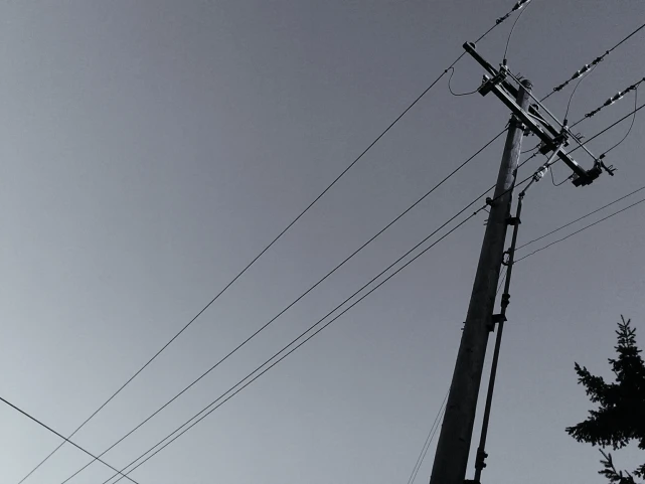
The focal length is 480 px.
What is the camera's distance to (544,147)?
7.25m

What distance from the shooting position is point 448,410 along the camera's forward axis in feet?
13.2

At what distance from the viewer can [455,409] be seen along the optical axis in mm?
3984

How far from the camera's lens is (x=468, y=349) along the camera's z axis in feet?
14.2

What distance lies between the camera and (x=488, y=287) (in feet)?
15.5

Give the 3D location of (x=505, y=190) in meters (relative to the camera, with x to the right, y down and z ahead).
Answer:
(2.11, -0.59, 5.54)

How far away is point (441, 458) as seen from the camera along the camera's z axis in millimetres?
3794

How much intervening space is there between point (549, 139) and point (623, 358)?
19.8 ft

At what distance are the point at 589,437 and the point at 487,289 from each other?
25.3 feet

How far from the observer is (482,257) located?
4.99 meters

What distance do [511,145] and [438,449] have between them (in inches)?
158

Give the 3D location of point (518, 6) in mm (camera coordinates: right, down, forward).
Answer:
(3394, -4073, 8310)

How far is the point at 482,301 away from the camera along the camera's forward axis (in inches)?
182

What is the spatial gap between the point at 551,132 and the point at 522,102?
0.66m

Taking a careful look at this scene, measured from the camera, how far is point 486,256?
4.95 metres

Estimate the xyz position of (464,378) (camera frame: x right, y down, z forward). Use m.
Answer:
(1.22, 1.18, 4.12)
